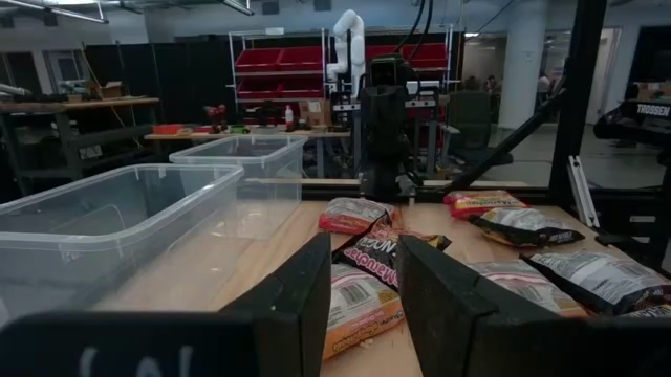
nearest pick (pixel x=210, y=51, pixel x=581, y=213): Pixel x=581, y=213.
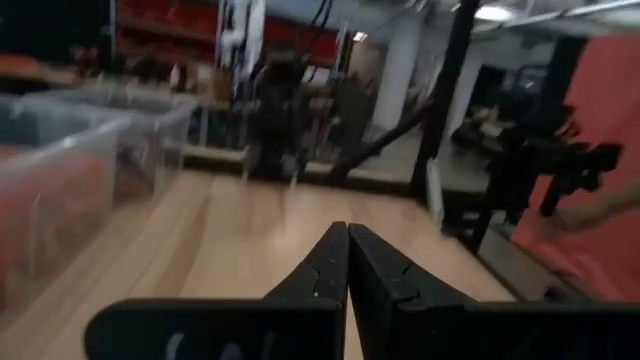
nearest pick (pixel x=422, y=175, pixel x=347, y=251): Pixel x=347, y=251.
